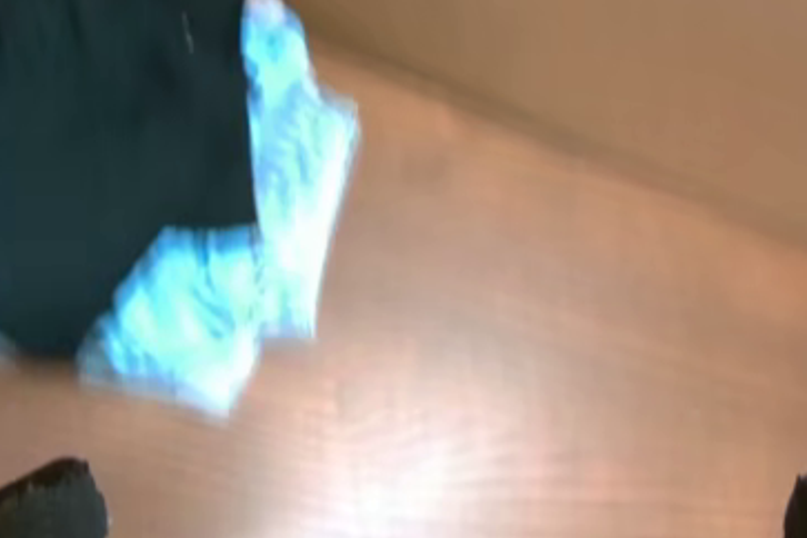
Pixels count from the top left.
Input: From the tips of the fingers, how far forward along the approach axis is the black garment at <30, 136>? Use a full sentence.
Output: The forward distance from the fingertips along the approach axis to the black garment at <30, 136> is 25.3cm.
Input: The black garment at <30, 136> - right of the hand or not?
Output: Nope.
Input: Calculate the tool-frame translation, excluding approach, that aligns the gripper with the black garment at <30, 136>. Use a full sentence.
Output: The alignment correction needed for the black garment at <30, 136> in the gripper's frame is 19.5cm to the left and 3.2cm down.
